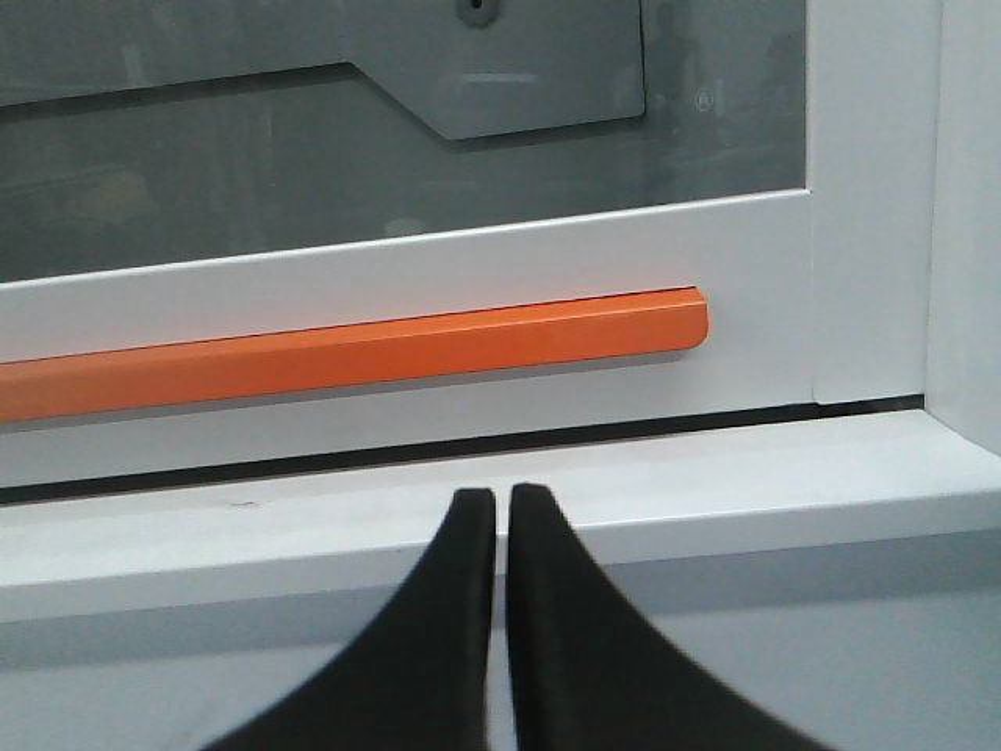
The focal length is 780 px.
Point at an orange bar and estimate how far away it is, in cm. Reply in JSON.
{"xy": [645, 321], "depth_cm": 34.8}
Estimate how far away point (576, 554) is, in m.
0.097
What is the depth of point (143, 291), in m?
0.361
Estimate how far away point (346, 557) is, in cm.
33.5
